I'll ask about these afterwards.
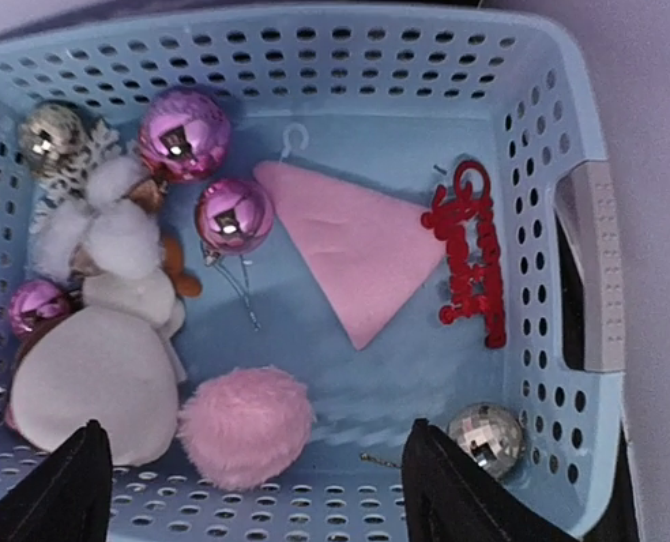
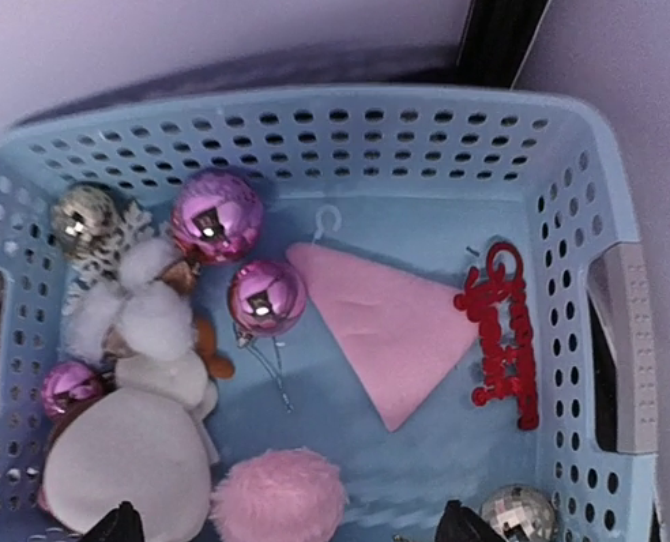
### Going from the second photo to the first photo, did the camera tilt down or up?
Down

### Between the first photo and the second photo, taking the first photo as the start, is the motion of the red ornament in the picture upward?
No

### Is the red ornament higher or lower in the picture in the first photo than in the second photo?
Higher

